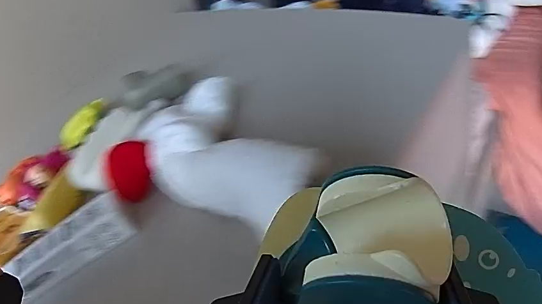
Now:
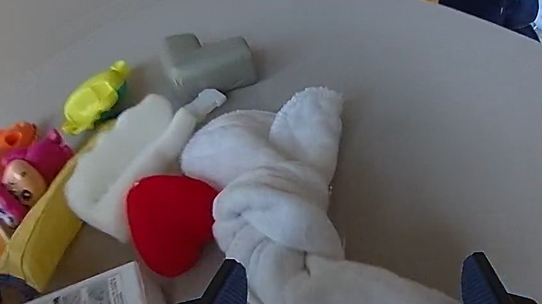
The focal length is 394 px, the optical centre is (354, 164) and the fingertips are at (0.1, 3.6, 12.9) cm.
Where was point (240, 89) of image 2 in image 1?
[177, 97]
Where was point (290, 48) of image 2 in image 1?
[210, 65]
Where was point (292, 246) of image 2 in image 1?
[192, 151]
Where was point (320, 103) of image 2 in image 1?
[217, 86]
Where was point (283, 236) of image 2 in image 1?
[187, 147]
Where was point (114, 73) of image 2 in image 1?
[93, 106]
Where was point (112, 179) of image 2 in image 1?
[95, 157]
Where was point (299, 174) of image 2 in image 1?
[199, 120]
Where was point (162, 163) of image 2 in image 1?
[123, 139]
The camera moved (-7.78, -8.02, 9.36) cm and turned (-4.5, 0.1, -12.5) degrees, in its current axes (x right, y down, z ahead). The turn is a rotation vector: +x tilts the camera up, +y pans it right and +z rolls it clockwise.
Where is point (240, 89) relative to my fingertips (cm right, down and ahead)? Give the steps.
Match in image 1: (177, 97)
Lens distortion: too large to triangulate
Estimated depth ≈ 26.2 cm
Right of the camera ≈ -7.9 cm
Down from the camera ≈ -5.2 cm
Offset = (right, down, depth) - fingertips = (-7.9, -5.2, 26.2) - (0.1, 3.6, 12.9) = (-8.0, -8.8, 13.3) cm
Between the fingers? no
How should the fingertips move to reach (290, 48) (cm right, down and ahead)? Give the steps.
Match in image 1: (210, 65)
Lens distortion: too large to triangulate
Estimated depth ≈ 29.7 cm
Right of the camera ≈ -5.0 cm
Down from the camera ≈ -9.2 cm
Offset = (right, down, depth) - fingertips = (-5.0, -9.2, 29.7) - (0.1, 3.6, 12.9) = (-5.1, -12.8, 16.8) cm
Between the fingers? no
